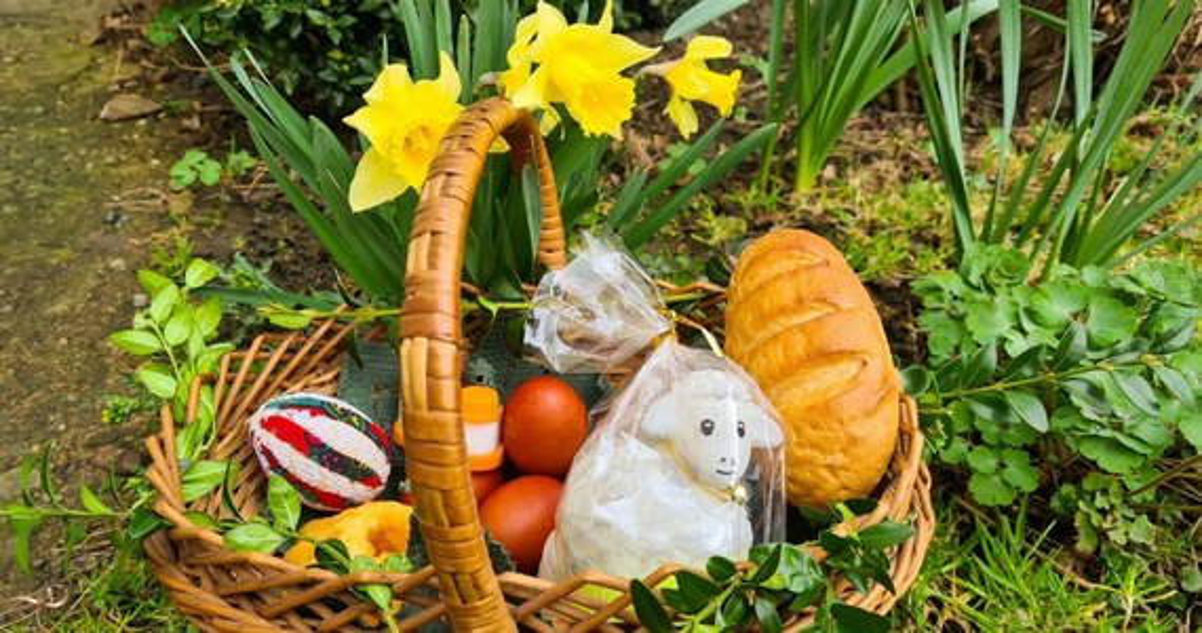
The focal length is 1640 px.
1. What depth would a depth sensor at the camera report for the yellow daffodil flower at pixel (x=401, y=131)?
Depth: 74.5 centimeters.
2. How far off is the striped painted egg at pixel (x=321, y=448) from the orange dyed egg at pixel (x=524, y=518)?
Estimated: 10.1 centimeters.
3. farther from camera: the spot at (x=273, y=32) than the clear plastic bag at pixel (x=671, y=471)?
yes
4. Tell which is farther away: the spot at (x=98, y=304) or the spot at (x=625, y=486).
The spot at (x=98, y=304) is farther.
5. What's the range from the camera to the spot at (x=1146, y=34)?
Looks like 88.7 centimeters.
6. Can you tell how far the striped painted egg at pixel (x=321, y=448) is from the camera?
I'd estimate 77.7 centimeters.
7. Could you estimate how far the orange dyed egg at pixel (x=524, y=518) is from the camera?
Depth: 77.9 centimeters.
